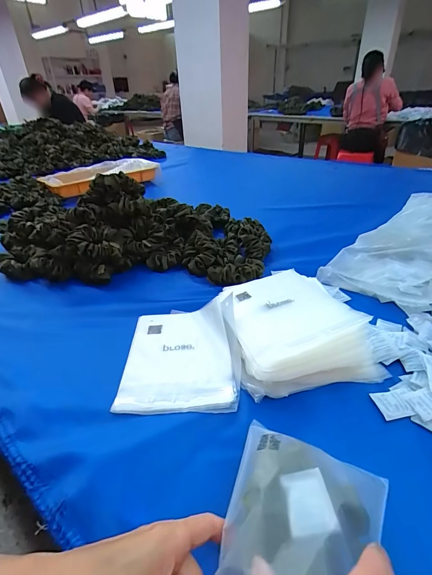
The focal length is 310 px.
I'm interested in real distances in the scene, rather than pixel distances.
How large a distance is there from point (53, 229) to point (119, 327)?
28.8 cm

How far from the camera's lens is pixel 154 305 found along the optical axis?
20.86 inches

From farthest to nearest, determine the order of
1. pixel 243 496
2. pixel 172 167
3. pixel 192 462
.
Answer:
1. pixel 172 167
2. pixel 192 462
3. pixel 243 496

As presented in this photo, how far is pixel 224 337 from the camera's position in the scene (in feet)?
1.42

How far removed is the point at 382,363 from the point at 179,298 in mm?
325

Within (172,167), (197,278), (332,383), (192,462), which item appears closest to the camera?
(192,462)

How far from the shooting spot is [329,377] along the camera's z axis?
36.9 centimetres

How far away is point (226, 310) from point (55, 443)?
0.852 ft

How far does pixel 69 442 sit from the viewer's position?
320 millimetres

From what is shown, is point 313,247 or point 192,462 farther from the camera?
point 313,247

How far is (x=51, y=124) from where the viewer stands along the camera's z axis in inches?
65.15

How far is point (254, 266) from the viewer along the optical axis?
22.76 inches

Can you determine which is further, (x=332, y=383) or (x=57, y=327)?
(x=57, y=327)

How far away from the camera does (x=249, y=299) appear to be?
1.565 feet

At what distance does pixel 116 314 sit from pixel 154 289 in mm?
92

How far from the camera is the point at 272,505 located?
0.725 ft

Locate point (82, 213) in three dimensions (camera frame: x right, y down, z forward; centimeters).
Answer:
(-26.8, -14.9, 62.0)

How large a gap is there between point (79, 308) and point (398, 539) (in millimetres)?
498

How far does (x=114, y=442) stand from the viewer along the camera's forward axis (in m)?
0.32

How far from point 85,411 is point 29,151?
1730mm

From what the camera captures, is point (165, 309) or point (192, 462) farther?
point (165, 309)

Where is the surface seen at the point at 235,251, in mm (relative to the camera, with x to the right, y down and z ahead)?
(42, -75, 649)

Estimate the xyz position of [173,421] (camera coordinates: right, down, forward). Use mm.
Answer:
(-47, 148, 343)
